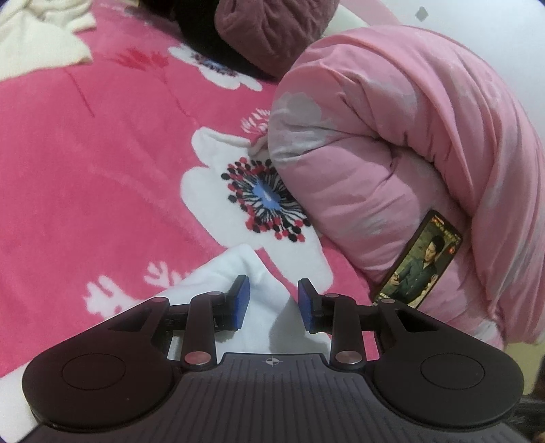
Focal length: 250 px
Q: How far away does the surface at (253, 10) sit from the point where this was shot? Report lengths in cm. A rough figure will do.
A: 42 centimetres
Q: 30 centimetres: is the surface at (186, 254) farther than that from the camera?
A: No
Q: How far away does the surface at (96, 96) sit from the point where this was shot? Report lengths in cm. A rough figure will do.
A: 20 centimetres
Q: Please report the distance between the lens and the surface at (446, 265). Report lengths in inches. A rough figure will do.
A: 11 inches
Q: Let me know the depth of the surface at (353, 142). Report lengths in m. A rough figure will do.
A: 0.26 metres
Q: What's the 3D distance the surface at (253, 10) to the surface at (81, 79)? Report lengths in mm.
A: 415 millimetres
